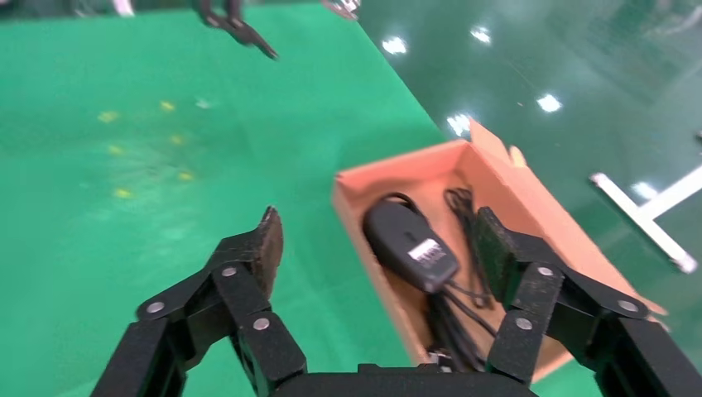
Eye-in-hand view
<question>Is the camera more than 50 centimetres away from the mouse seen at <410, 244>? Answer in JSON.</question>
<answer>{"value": false}</answer>
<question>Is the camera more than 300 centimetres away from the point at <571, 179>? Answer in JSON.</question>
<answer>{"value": false}</answer>
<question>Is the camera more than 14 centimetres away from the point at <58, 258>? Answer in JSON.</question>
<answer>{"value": true}</answer>
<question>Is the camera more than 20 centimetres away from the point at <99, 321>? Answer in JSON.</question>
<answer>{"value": true}</answer>
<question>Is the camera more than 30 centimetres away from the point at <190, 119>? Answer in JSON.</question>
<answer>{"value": true}</answer>
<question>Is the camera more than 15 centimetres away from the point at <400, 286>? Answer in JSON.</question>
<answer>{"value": true}</answer>
